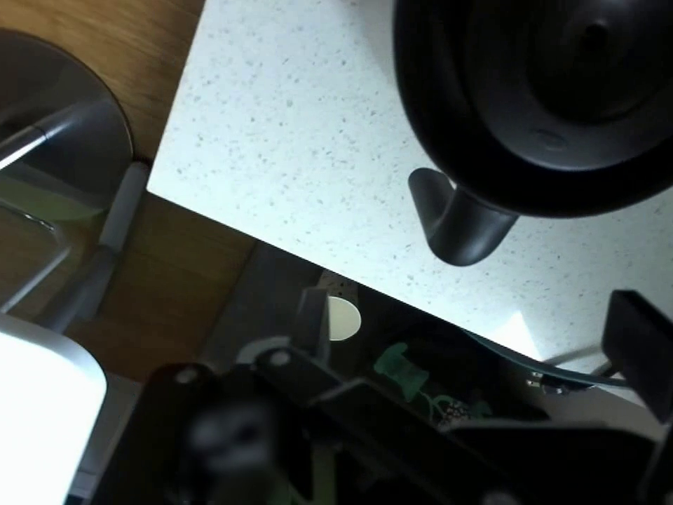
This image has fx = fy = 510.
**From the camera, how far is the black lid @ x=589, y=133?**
172 mm, roughly.

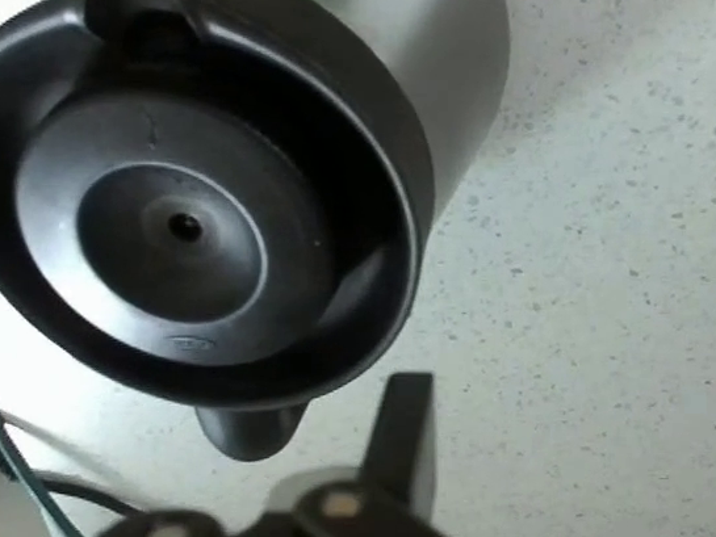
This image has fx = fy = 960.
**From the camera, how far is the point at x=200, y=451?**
583 mm, roughly.

